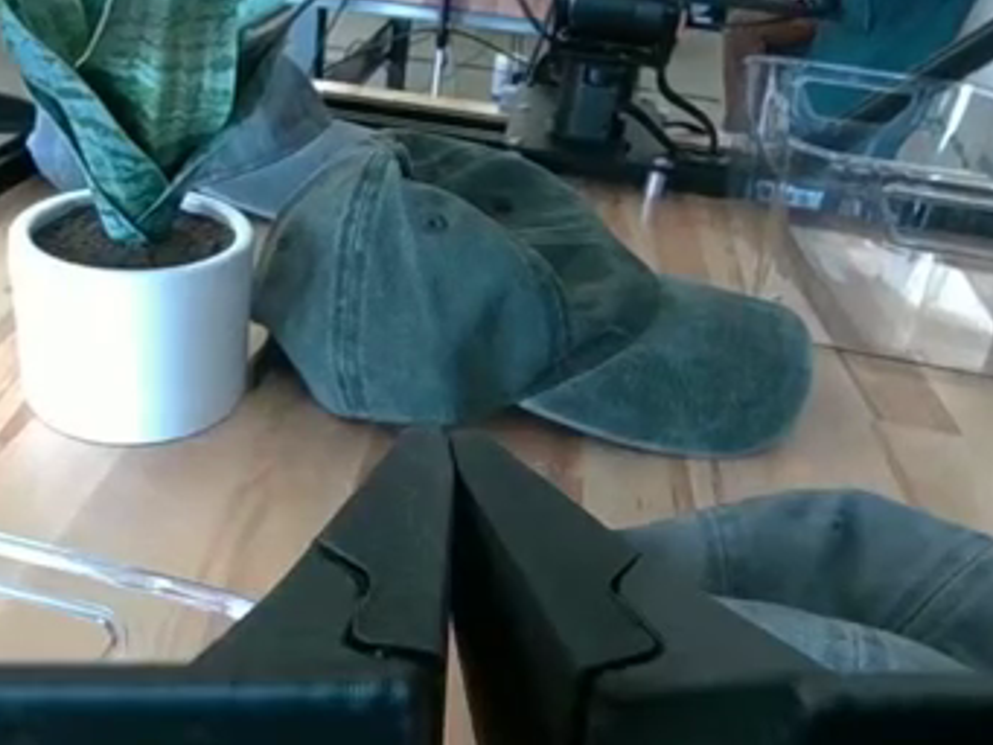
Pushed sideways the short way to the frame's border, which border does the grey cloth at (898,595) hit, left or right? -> right
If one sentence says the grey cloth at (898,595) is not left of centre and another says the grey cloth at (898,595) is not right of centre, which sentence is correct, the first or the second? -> the first
